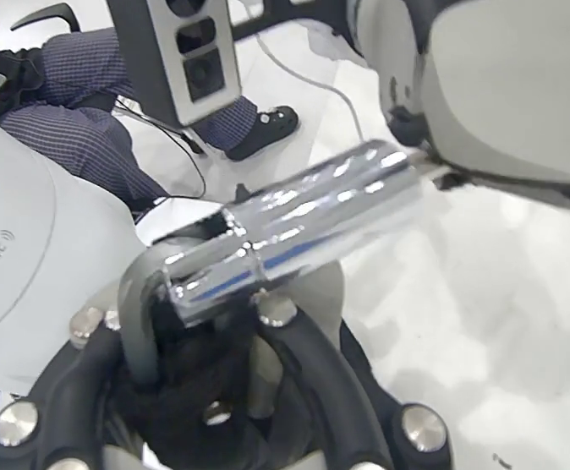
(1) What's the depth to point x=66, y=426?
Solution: 6.3 centimeters or so.
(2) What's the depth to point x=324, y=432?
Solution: 6.8 centimeters or so.
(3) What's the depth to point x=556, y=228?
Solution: 33.3 centimeters or so.
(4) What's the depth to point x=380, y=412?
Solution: 7.7 centimeters or so.
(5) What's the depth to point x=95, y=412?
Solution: 6.7 centimeters or so.
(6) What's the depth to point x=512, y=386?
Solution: 30.0 centimeters or so.
